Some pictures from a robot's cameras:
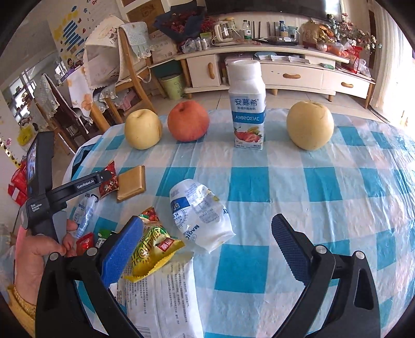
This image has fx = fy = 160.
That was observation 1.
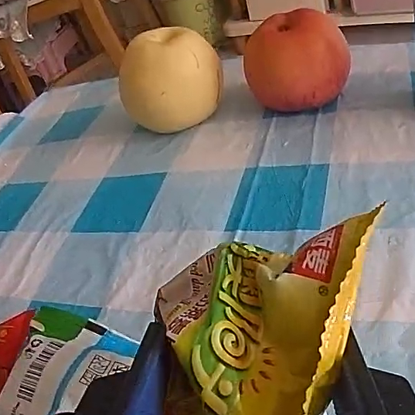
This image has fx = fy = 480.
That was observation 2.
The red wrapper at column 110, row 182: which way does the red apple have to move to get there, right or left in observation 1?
Left.
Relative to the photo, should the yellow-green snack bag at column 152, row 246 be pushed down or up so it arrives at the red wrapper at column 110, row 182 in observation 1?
Up.
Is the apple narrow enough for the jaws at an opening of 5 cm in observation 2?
No.
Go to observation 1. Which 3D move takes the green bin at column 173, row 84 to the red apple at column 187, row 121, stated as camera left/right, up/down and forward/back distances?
Right: 29.7 cm, then down: 72.5 cm, then back: 104.5 cm.
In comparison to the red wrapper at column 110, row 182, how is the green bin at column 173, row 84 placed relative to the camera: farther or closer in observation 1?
Farther.
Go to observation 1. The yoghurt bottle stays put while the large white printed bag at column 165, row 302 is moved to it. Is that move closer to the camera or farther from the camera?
Farther.
